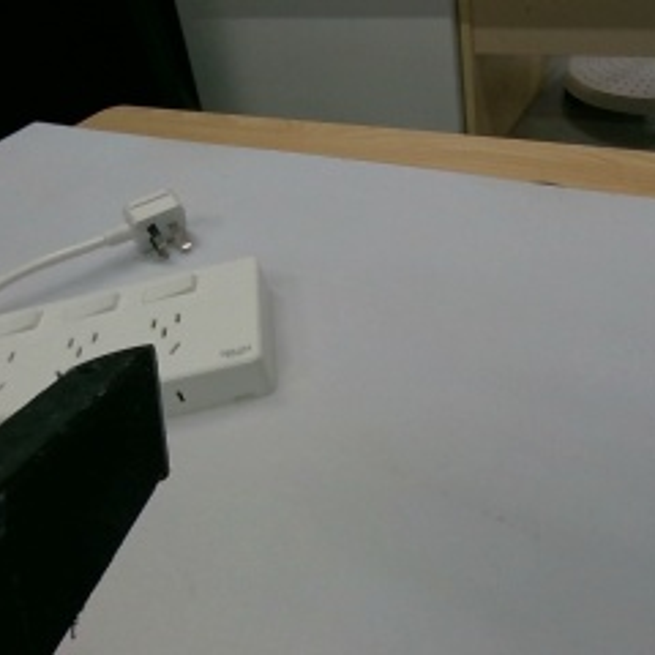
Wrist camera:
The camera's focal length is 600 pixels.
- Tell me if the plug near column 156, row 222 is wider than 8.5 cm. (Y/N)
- N
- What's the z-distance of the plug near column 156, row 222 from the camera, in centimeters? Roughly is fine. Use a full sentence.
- The z-distance from the camera to the plug near column 156, row 222 is 38 cm.
